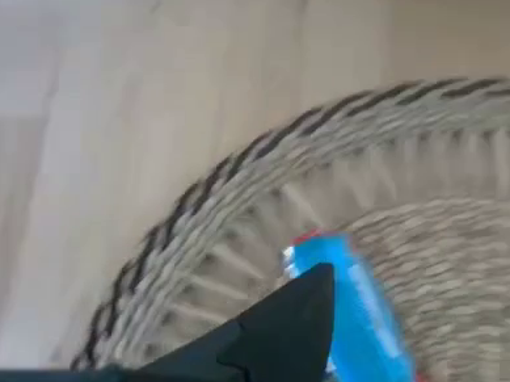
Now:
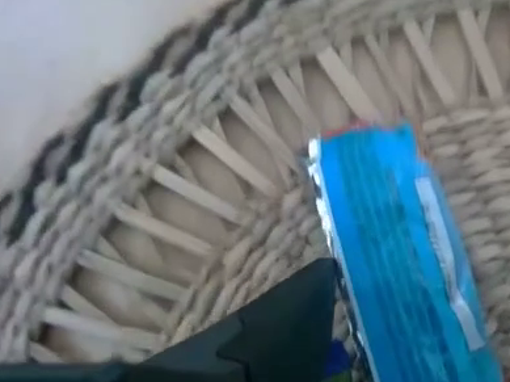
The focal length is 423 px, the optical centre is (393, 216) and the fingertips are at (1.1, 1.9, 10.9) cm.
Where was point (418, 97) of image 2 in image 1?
[348, 207]
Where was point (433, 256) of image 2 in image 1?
[363, 310]
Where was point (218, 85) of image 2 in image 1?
[223, 217]
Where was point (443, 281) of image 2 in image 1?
[370, 324]
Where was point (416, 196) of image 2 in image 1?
[349, 277]
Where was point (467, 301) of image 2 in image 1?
[390, 329]
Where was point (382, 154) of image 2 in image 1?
[328, 253]
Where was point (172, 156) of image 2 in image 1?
[200, 266]
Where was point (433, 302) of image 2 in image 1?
[367, 335]
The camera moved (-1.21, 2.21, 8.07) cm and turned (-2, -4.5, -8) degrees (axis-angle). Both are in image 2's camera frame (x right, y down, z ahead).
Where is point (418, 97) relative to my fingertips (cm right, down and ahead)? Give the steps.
Same point in image 1: (348, 207)
Lens distortion: small
Corrected for the turn = (348, 207) rotated by (2, 4.5, 8) degrees = (384, 188)
Parallax in y = 188 - 97 = 91 px
Pixels from centre = 188 - 216 = -28 px
Depth = (focal length × move down - pixels from centre × move ahead) / parallax = (423 × 2.21 - (-28) × 8.07) / 91 = (934.83 - (-225.96)) / 91 = 1160.79 / 91 = 12.8 cm
Right of the camera = (x - centre x) × depth / focal length = (418 - 393) × 12.8 / 423 = 0.8 cm
Down from the camera = (y - centre y) × depth / focal length = (97 - 216) × 12.8 / 423 = -3.6 cm
From the fingertips = (right, down, depth) - fingertips = (0.8, -3.6, 12.8) - (1.1, 1.9, 10.9) = (-0.3, -5.5, 1.9) cm
Would closing now pinch that exact spot? no
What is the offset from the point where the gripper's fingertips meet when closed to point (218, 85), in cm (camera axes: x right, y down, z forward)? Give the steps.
Same point in image 1: (223, 217)
Lens distortion: small
Corrected for the turn = (223, 217) rotated by (2, 4.5, 8) degrees = (263, 182)
Parallax in y = 182 - 85 = 97 px
Pixels from centre = 182 - 216 = -34 px
Depth = (focal length × move down - pixels from centre × move ahead) / parallax = (423 × 2.21 - (-34) × 8.07) / 97 = (934.83 - (-274.38)) / 97 = 1209.21 / 97 = 12.5 cm
Right of the camera = (x - centre x) × depth / focal length = (218 - 393) × 12.5 / 423 = -5.2 cm
Down from the camera = (y - centre y) × depth / focal length = (85 - 216) × 12.5 / 423 = -3.9 cm
From the fingertips = (right, down, depth) - fingertips = (-5.2, -3.9, 12.5) - (1.1, 1.9, 10.9) = (-6.3, -5.8, 1.6) cm
Would closing now pinch that exact spot? no
